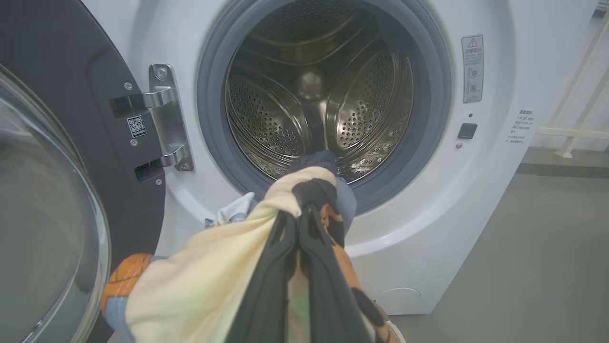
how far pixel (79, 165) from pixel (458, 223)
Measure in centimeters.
49.5 centimeters

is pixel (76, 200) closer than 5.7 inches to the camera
no

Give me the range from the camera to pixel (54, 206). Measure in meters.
0.187 meters

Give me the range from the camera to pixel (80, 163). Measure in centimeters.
18.8 centimeters

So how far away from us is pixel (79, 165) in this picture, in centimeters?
18.8 centimeters

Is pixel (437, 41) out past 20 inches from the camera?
no

